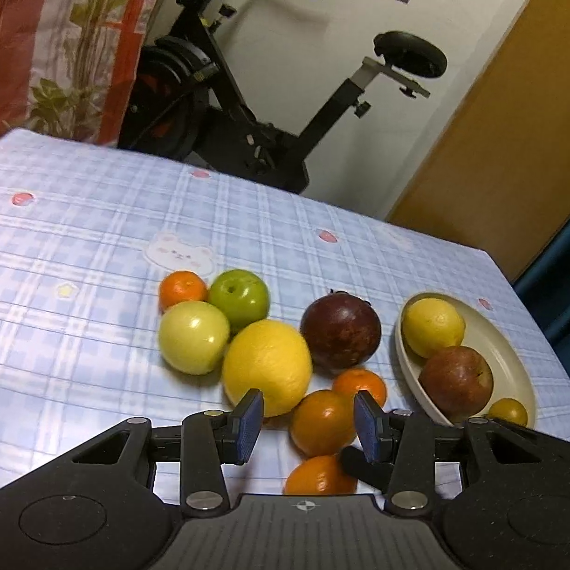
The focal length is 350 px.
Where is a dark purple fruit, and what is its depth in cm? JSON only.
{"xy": [341, 327], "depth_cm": 23.6}
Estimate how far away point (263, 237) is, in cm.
35.3
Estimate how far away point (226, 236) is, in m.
0.330
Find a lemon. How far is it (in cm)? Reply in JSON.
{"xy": [435, 326], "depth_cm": 29.2}
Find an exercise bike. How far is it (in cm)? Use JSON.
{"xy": [282, 149], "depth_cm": 97.8}
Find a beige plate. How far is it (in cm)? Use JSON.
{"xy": [511, 359], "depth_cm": 36.7}
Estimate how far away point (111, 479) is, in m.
0.060
